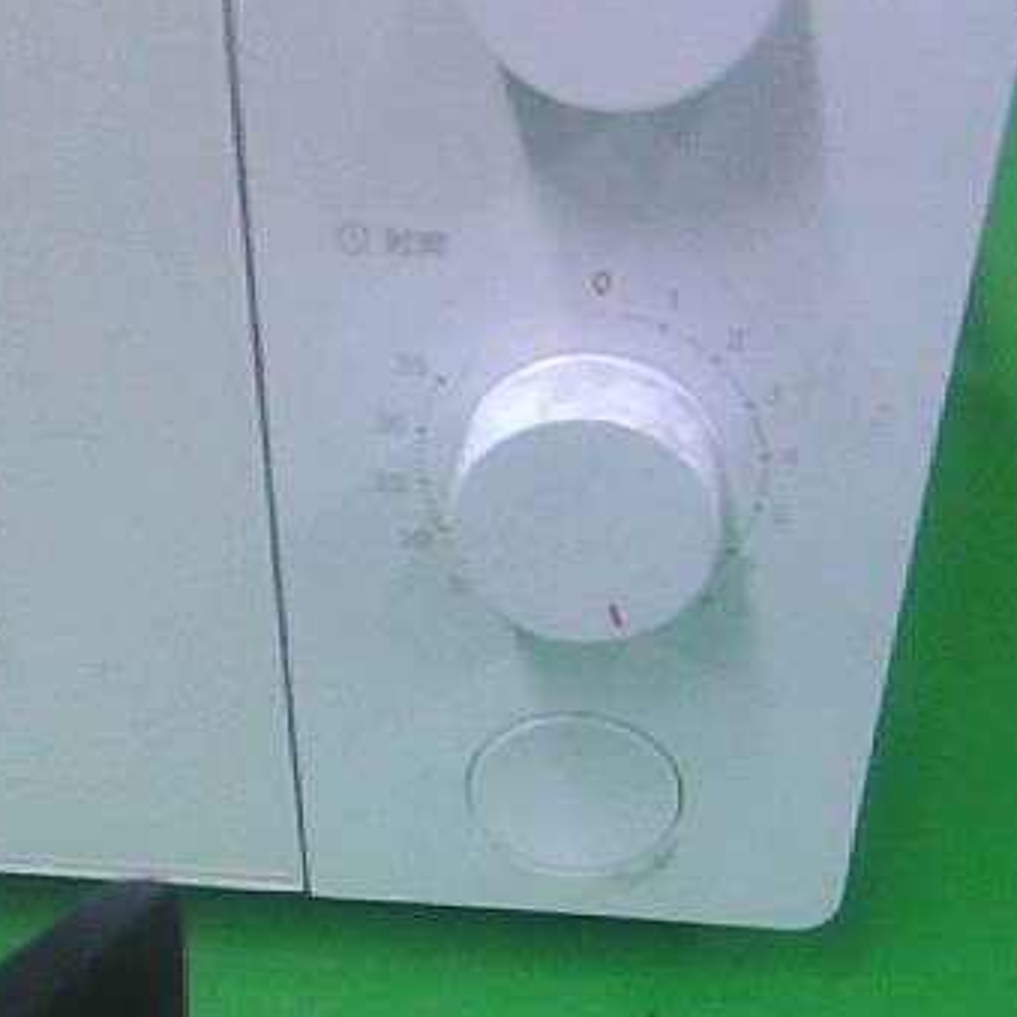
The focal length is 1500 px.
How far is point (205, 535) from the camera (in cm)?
21.8
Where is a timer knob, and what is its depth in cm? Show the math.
Location: (592, 496)
Endpoints: (586, 355), (586, 643)
Size in the image = 643 - 355 = 288 px
Physical size ~ 3.9 cm
Distance from the camera = focal length * physical size / size in the image = 1500 * 3.9 / 288 = 20.3 cm
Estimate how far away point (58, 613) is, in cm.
22.8
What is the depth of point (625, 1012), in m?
0.27
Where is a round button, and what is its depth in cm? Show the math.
Location: (571, 790)
Endpoints: (469, 796), (682, 796)
Size in the image = 682 - 469 = 213 px
Physical size ~ 3.5 cm
Distance from the camera = focal length * physical size / size in the image = 1500 * 3.5 / 213 = 24.6 cm
